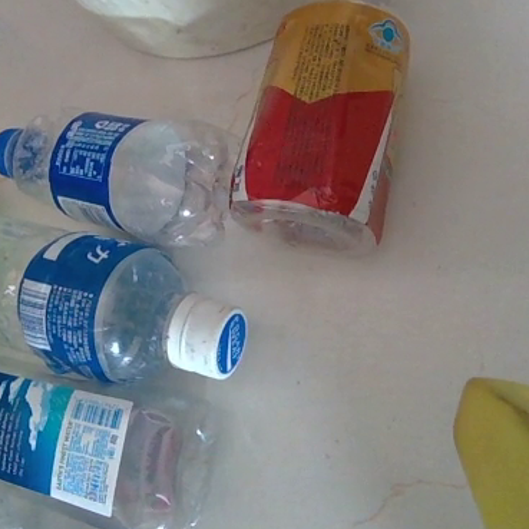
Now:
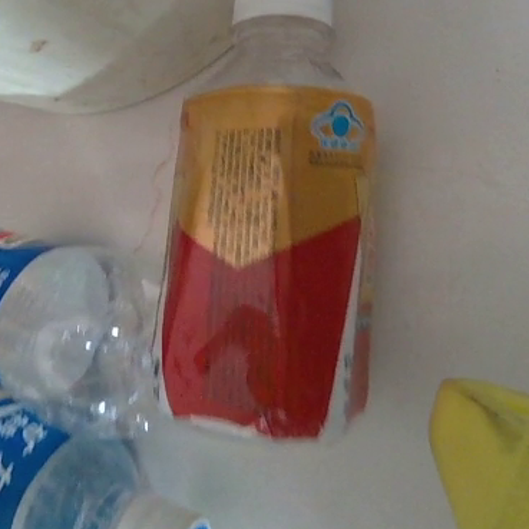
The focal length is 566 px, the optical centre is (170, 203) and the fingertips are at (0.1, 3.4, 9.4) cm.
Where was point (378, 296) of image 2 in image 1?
[397, 165]
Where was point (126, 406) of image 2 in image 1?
[205, 213]
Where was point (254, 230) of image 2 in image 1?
[324, 81]
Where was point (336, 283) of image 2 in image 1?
[374, 124]
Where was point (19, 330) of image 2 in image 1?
[133, 156]
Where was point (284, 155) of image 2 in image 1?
[350, 40]
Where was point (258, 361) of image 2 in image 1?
[316, 157]
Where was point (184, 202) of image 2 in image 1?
[276, 73]
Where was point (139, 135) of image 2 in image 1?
[227, 77]
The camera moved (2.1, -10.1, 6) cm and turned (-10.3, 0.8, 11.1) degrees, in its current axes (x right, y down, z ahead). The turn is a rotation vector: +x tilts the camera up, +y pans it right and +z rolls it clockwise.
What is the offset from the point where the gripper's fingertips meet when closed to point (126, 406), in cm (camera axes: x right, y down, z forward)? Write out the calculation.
Same point in image 1: (205, 213)
Lens distortion: small
With the camera's turn undone = (205, 213) rotated by (10.3, -0.8, -11.1) degrees = (189, 105)
Parallax in y = 105 - 406 = -301 px
Pixels from centre = 105 - 203 = -98 px
Depth = (focal length × move down - pixels from centre × move ahead) / parallax = (566 × (-10.1) - (-98) × 6) / (-301) = (-5716.6 - (-588)) / (-301) = -5128.6 / (-301) = 17.0 cm
Right of the camera = (x - centre x) × depth / focal length = (126 - 170) × 17.0 / 566 = -1.3 cm
Down from the camera = (y - centre y) × depth / focal length = (406 - 203) × 17.0 / 566 = 6.1 cm
Offset = (right, down, depth) - fingertips = (-1.3, 6.1, 17.0) - (0.1, 3.4, 9.4) = (-1.4, 2.7, 7.6) cm
Between the fingers? no
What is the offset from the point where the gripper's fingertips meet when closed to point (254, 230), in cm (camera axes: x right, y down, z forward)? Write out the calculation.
Same point in image 1: (324, 81)
Lens distortion: small
With the camera's turn undone = (324, 81) rotated by (10.3, -0.8, -11.1) degrees = (287, -59)
Parallax in y = -59 - 230 = -289 px
Pixels from centre = -59 - 203 = -262 px
Depth = (focal length × move down - pixels from centre × move ahead) / parallax = (566 × (-10.1) - (-262) × 6) / (-289) = (-5716.6 - (-1572)) / (-289) = -4144.6 / (-289) = 14.3 cm
Right of the camera = (x - centre x) × depth / focal length = (254 - 170) × 14.3 / 566 = 2.1 cm
Down from the camera = (y - centre y) × depth / focal length = (230 - 203) × 14.3 / 566 = 0.7 cm
Offset = (right, down, depth) - fingertips = (2.1, 0.7, 14.3) - (0.1, 3.4, 9.4) = (2.0, -2.7, 4.9) cm
Between the fingers? no
